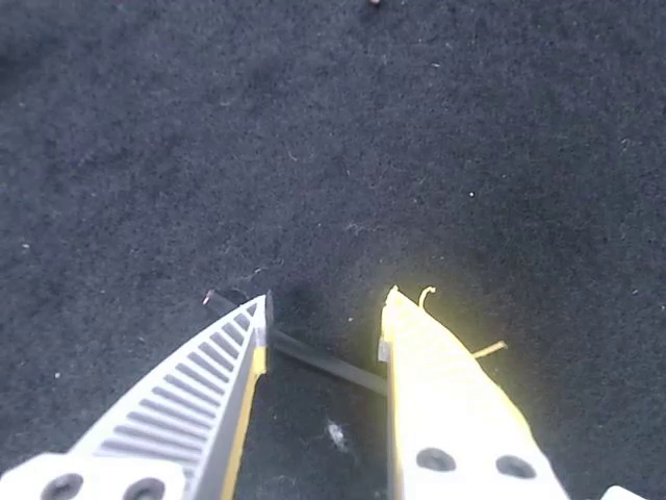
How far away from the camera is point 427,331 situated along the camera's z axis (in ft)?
0.352

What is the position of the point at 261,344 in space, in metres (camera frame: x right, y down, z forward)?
(-0.013, 0.023, 0.108)

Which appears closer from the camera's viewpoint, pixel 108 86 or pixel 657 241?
pixel 108 86

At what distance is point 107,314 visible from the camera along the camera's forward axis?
12.5 cm

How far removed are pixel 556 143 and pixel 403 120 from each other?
0.152ft

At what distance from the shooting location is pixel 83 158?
0.122 m

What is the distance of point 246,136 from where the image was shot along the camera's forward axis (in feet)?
0.417

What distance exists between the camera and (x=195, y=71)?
0.125m

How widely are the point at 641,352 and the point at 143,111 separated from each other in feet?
0.530

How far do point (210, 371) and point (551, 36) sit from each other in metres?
0.130

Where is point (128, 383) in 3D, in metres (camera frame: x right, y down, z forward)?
(-0.051, 0.037, 0.127)

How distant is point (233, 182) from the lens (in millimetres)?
127

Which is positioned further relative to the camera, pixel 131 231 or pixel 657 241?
pixel 657 241

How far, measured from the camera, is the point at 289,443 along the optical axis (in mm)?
133

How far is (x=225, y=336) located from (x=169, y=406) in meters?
0.022

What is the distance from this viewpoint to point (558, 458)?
0.144m

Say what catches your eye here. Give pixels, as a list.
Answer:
- cable (324, 365)
